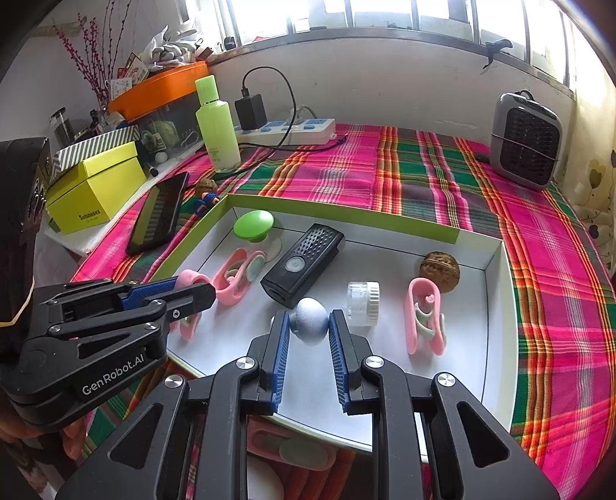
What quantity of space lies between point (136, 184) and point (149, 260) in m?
0.29

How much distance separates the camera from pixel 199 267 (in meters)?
0.20

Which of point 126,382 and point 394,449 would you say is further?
point 126,382

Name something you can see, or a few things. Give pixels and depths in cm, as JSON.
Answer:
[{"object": "small grey-blue knob", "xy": [310, 321], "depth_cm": 11.4}, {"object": "white cap", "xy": [364, 304], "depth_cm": 13.0}, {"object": "walnut", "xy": [439, 271], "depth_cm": 13.9}, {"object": "tray floor", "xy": [470, 301], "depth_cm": 14.0}]

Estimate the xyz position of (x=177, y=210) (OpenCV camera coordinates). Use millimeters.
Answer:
(-165, -62, 268)

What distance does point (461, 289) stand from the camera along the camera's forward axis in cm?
14.8

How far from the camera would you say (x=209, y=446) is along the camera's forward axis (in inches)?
1.60

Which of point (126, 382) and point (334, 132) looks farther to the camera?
point (334, 132)

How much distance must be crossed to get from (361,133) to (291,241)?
29.4 cm

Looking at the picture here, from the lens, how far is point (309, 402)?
0.12 metres

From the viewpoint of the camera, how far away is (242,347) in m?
0.15

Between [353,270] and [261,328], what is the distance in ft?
0.26

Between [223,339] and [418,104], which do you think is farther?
[418,104]

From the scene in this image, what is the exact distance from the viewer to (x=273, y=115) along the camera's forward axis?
518 millimetres

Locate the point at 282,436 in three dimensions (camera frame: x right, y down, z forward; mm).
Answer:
(-11, 87, 92)

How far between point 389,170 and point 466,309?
0.669 feet

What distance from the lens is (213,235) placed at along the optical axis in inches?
8.17

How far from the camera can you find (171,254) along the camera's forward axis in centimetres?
16.8
